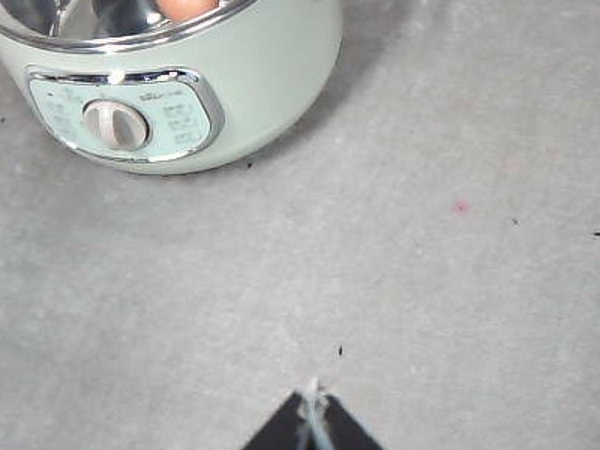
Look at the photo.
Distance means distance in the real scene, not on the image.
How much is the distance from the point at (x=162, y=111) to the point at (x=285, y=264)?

13 centimeters

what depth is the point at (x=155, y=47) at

39 centimeters

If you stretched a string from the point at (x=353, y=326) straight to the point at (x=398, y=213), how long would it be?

9 centimeters

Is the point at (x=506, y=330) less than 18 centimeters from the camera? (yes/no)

no

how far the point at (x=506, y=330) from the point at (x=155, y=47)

27 centimeters

